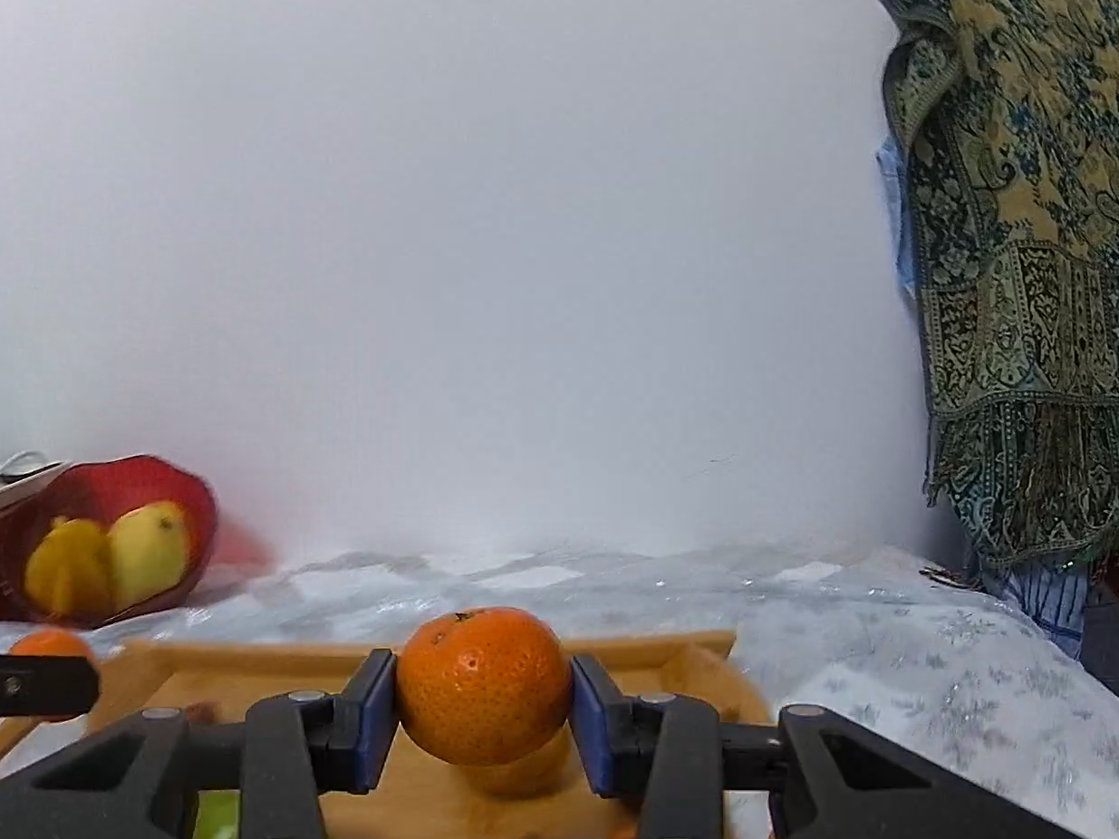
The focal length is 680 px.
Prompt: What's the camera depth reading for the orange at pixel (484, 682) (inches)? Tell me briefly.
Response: The depth of the orange at pixel (484, 682) is 4.6 in.

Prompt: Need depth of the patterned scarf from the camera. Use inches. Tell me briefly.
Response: The patterned scarf sits 16.4 in from the camera.

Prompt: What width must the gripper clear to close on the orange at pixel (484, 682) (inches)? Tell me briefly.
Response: From the image, the width of the orange at pixel (484, 682) is estimated at 1.3 in.

